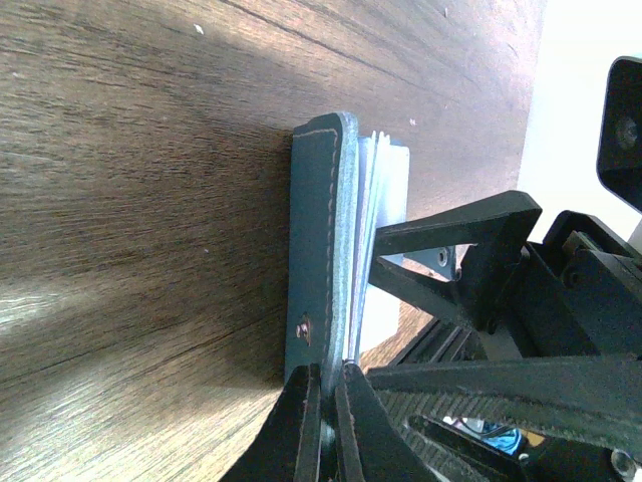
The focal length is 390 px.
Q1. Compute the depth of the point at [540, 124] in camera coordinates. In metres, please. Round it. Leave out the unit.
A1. 0.64

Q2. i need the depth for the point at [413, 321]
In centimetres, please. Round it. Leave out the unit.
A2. 30

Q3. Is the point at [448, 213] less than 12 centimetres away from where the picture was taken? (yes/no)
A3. No.

